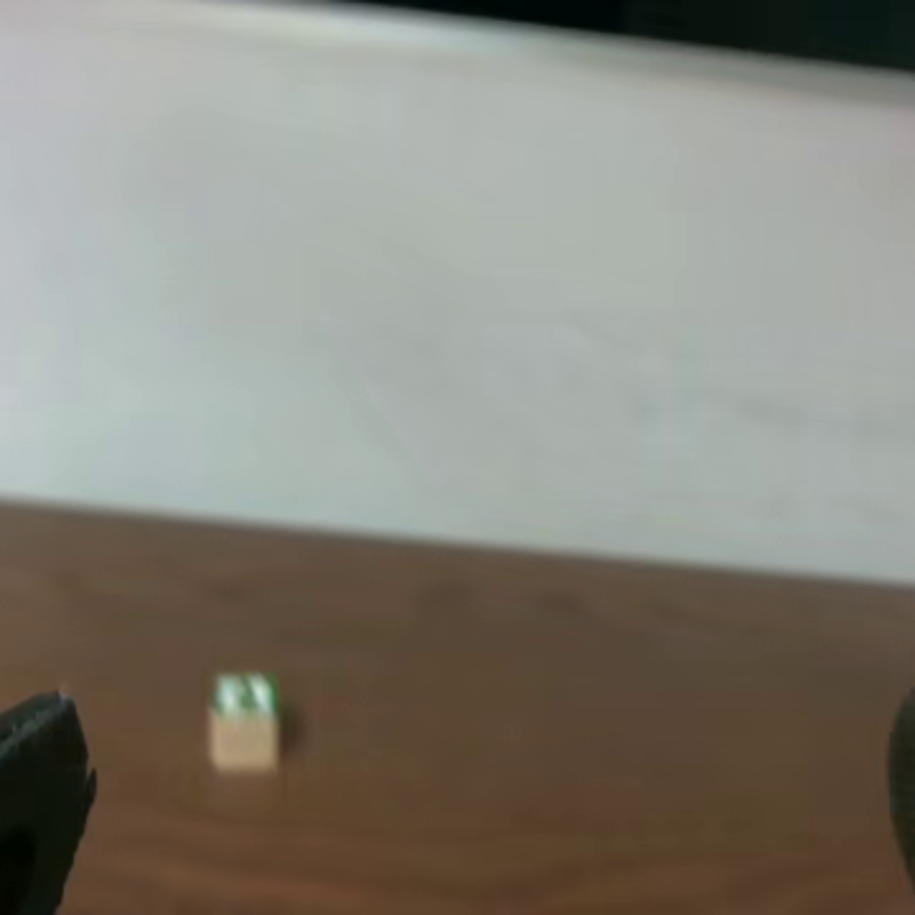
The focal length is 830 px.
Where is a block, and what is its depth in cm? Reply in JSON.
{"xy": [242, 715], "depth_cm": 39.1}
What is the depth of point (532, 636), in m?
0.544
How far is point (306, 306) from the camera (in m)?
0.614
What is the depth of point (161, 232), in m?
0.599
